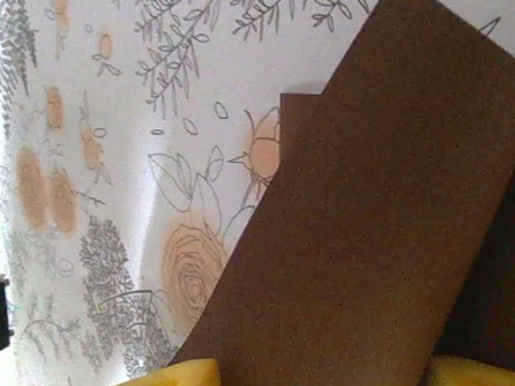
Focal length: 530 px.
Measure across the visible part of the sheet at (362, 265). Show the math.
Physical size ≈ 3.8 cm
Opposite edges: (252, 216), (451, 305)
Size in the image = √((451 − 252)² + (305 − 216)²) = 218 px
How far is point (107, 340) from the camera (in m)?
0.21
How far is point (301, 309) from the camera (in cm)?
9.0
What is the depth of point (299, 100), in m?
0.11
